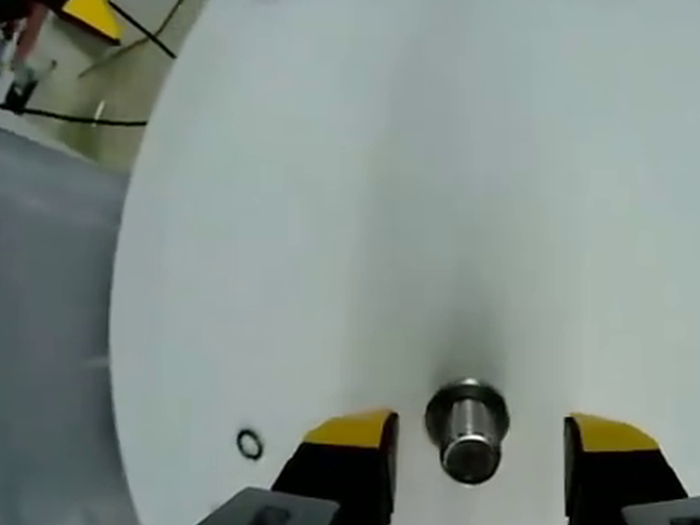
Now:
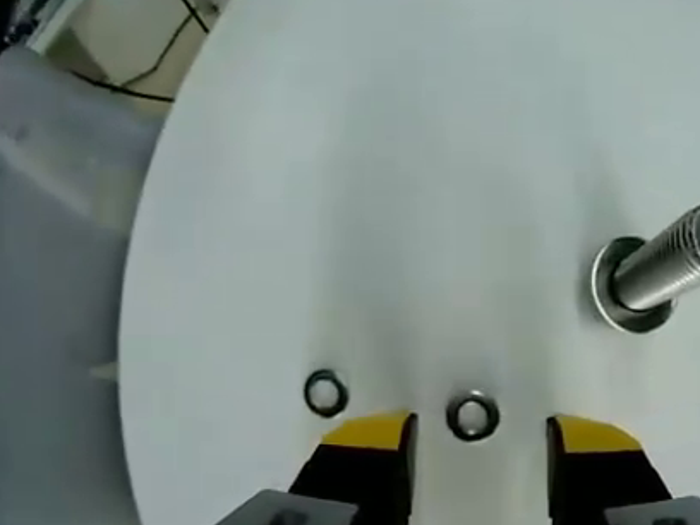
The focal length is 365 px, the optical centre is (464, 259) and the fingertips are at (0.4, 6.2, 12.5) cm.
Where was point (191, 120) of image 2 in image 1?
[159, 155]
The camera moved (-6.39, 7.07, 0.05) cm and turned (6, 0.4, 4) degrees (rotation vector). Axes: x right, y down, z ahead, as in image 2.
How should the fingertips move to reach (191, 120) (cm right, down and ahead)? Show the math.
Same point in image 1: (159, 155)
Lens distortion: too large to triangulate
Depth by eye: about 17.0 cm
Right of the camera: about -17.2 cm
Down from the camera: about -8.8 cm
From the fingertips = (right, down, depth) - fingertips = (-17.2, -8.8, 17.0) - (0.4, 6.2, 12.5) = (-17.6, -15.0, 4.5) cm
Would the fingertips close on that exact spot? no
